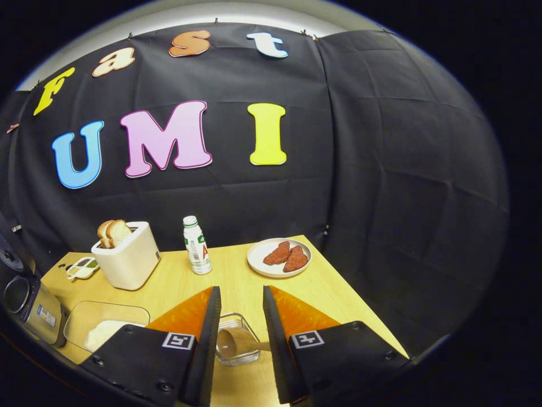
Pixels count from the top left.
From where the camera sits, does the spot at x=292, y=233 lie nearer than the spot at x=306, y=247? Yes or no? No
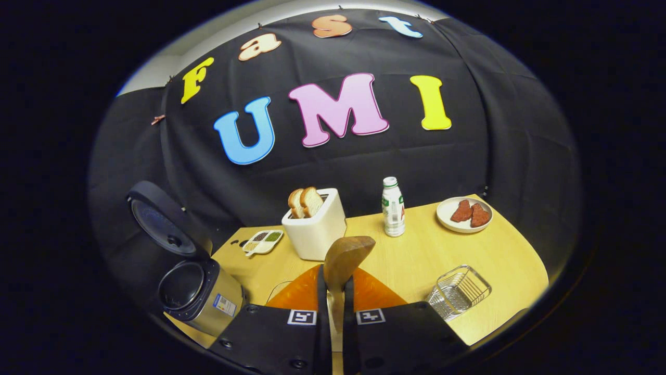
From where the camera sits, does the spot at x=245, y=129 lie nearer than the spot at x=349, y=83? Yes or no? No
